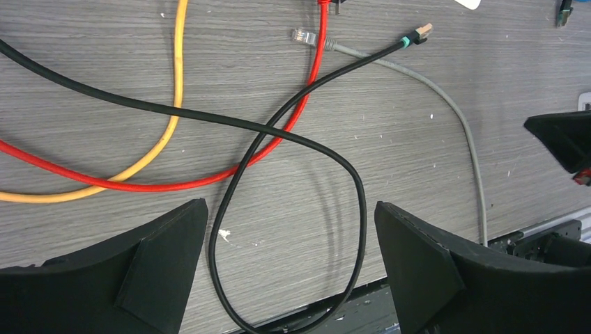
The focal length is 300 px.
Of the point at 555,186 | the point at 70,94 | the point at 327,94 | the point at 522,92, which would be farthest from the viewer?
the point at 555,186

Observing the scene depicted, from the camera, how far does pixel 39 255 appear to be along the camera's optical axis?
0.220m

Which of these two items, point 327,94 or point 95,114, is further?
point 327,94

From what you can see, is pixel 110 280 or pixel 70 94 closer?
pixel 110 280

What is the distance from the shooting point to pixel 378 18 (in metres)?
0.317

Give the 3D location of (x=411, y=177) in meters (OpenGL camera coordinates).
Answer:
(0.141, -0.012, -0.365)

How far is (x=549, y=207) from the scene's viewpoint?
50.8 centimetres

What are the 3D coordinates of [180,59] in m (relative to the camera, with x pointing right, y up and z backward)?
(-0.090, 0.085, -0.234)

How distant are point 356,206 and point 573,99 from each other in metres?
0.454

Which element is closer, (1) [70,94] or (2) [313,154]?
(1) [70,94]

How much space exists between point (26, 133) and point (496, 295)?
0.277 meters

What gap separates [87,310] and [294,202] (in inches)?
9.55

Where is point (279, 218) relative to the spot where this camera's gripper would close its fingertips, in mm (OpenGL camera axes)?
(-13, -32, -148)

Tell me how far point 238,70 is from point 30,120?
155 millimetres

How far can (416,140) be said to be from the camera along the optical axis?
0.361m

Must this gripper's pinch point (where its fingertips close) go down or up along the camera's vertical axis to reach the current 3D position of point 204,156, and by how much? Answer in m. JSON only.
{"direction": "up", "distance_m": 0.028}

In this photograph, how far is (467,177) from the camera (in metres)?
0.409

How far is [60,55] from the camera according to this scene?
0.211m

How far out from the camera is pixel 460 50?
374 mm

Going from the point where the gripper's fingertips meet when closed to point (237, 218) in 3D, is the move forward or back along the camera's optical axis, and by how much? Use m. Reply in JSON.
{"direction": "forward", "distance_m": 0.131}

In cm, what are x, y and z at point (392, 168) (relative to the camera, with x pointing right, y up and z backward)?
(11.3, -0.1, -35.1)

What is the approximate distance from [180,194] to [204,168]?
0.030 meters

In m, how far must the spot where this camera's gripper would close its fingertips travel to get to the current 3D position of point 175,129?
0.146

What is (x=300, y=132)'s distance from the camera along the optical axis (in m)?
0.296

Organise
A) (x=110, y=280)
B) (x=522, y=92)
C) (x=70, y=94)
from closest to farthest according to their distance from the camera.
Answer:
(x=110, y=280), (x=70, y=94), (x=522, y=92)

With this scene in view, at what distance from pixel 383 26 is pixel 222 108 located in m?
0.197

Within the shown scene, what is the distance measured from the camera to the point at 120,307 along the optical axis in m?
0.075
